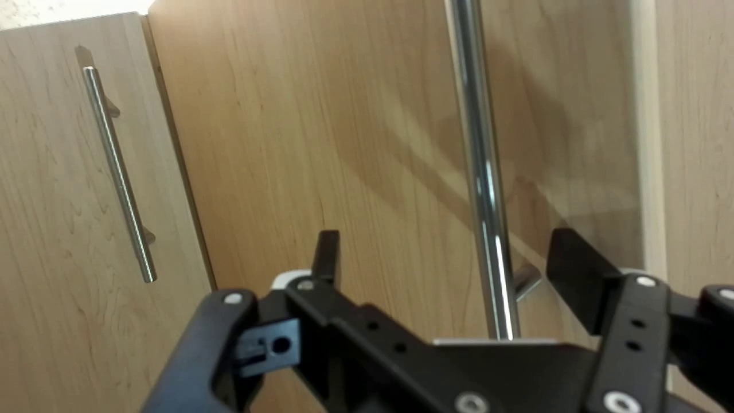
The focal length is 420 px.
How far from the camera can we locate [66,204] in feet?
1.351

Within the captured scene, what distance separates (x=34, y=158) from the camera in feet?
1.317

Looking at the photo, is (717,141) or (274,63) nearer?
(274,63)

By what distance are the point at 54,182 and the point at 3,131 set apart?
0.204ft

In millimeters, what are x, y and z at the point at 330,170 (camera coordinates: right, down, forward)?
(-42, -39, 442)

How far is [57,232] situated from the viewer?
415 mm

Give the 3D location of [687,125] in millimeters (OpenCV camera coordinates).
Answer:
(368, -95, 487)

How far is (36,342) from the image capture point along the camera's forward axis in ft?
1.407

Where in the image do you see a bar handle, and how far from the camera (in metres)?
[121, 172], 0.388 metres

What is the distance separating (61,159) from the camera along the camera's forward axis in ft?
1.328

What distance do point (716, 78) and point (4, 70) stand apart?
74.0 cm

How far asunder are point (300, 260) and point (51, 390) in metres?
0.289

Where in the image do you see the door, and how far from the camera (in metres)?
(274, 144), 0.433 metres

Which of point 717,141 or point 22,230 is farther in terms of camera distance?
point 717,141

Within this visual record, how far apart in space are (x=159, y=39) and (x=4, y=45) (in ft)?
0.442

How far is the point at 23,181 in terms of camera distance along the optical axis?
403 millimetres

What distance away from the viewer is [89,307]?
43.0cm

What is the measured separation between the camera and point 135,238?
399 millimetres
